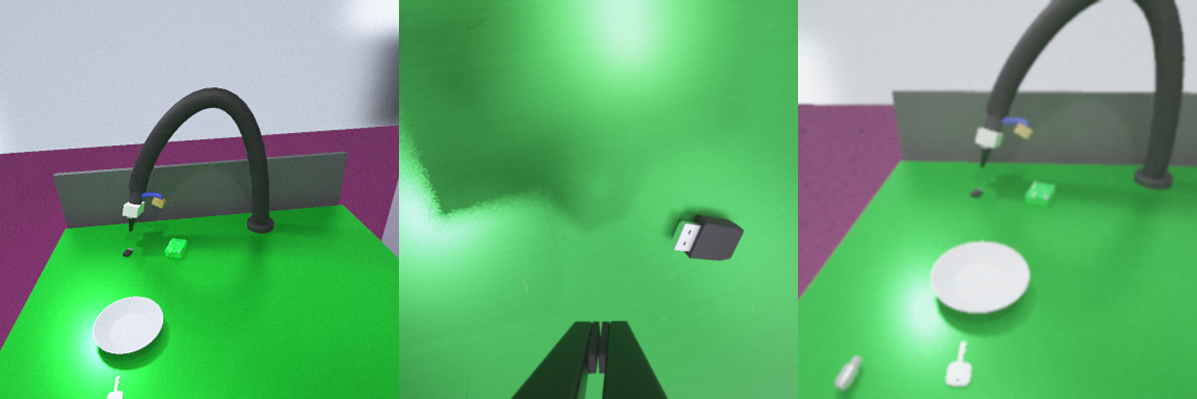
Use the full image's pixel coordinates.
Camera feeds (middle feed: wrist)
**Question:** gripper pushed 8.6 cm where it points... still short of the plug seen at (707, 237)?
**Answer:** No.

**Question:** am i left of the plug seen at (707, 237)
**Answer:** Yes.

